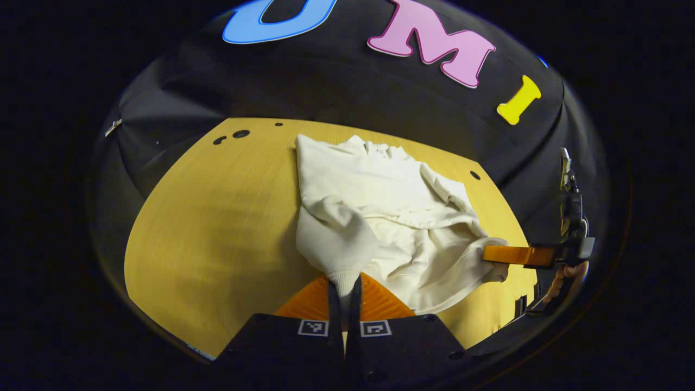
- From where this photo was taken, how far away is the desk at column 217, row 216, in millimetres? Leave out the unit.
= 219
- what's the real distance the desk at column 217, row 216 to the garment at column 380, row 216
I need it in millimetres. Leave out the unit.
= 263
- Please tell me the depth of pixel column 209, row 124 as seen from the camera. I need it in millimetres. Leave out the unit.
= 417
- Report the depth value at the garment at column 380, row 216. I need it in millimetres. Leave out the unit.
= 270
